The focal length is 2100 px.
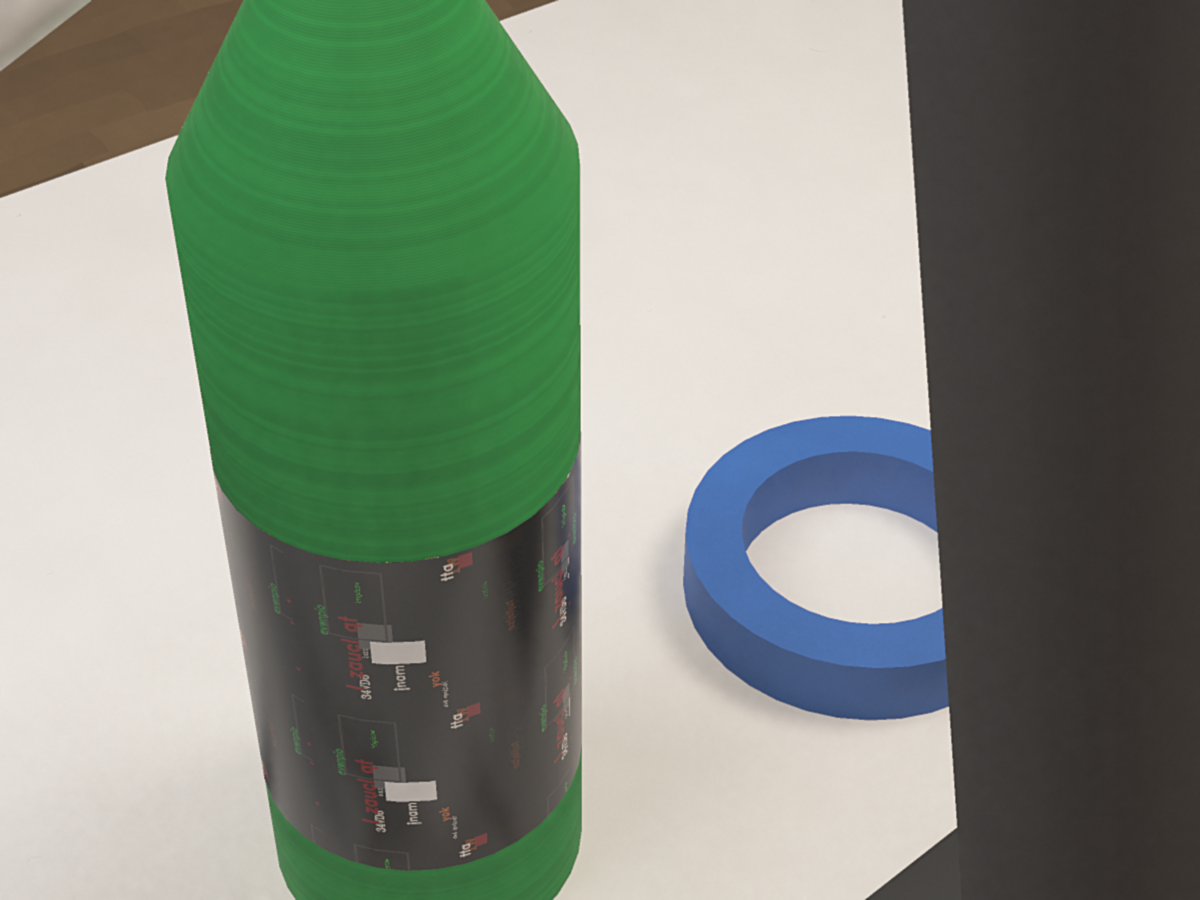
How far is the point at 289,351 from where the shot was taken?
1.412 feet

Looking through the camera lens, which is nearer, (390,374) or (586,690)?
(390,374)

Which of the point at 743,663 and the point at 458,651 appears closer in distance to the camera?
the point at 458,651

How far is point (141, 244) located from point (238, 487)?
1.174ft

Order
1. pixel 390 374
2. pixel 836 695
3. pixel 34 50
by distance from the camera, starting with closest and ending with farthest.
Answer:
pixel 390 374, pixel 836 695, pixel 34 50

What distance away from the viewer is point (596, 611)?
669 millimetres

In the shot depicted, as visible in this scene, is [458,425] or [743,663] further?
[743,663]

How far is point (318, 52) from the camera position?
0.405m

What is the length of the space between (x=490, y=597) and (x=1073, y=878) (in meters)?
0.232

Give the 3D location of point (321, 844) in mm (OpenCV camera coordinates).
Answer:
(-73, 103, 551)

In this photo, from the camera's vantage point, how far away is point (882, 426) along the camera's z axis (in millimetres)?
698

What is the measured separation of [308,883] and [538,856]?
63mm

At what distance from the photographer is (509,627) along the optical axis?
0.497 m

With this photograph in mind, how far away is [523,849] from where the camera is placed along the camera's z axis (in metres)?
0.559

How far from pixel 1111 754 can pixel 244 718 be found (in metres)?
0.419

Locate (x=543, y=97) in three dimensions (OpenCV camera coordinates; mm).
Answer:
(-12, -74, 441)

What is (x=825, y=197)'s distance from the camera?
32.75 inches

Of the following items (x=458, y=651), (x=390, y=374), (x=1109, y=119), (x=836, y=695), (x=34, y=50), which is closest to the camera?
(x=1109, y=119)

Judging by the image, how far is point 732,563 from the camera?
2.136 feet

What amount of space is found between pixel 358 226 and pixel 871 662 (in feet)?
0.875

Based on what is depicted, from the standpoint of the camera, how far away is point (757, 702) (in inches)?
25.25

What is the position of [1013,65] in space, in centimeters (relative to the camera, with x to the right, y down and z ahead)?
(4.0, -3.7, 20.1)

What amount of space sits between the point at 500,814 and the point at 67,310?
0.326m
